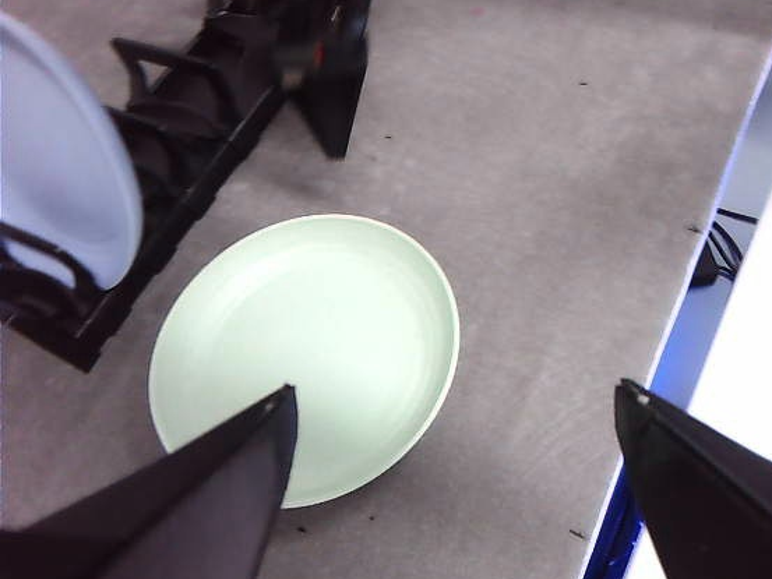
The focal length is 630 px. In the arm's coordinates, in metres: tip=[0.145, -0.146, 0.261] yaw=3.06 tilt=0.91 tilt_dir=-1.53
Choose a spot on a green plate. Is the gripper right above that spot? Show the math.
Green plate: pixel (332, 306)
Going straight down, the gripper lands at: (528, 564)
Offset right in the picture ≈ -0.126 m
Offset up in the picture ≈ 0.165 m
Picture right, in the arm's axes = (cos(yaw), sin(yaw)) = (cos(3.06), sin(3.06)) = (-0.997, 0.082)
Picture up, in the arm's axes = (-sin(yaw), cos(yaw)) = (-0.082, -0.997)
Move = offset right × picture right + offset up × picture up = -0.126 × (-0.997, 0.082) + 0.165 × (-0.082, -0.997) = (0.112, -0.175) m
Target = tip + move = (0.145, -0.146) + (0.112, -0.175) = (0.257, -0.321) m
Distance to move = √(0.112² + (-0.175)²) = 0.208 m
Lined up (within 0.02 m)? 0.208 ≥ 0.02, so no
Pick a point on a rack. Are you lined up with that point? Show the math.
Rack: pixel (281, 41)
Going straight down, the gripper lands at: (528, 564)
Offset right in the picture ≈ -0.126 m
Offset up in the picture ≈ 0.280 m
Picture right, in the arm's axes = (cos(yaw), sin(yaw)) = (cos(3.06), sin(3.06)) = (-0.997, 0.082)
Picture up, in the arm's axes = (-sin(yaw), cos(yaw)) = (-0.082, -0.997)
Move = offset right × picture right + offset up × picture up = -0.126 × (-0.997, 0.082) + 0.280 × (-0.082, -0.997) = (0.103, -0.289) m
Target = tip + move = (0.145, -0.146) + (0.103, -0.289) = (0.248, -0.435) m
Distance to move = √(0.103² + (-0.289)²) = 0.307 m
Lined up (within 0.02 m)? 0.307 ≥ 0.02, so no
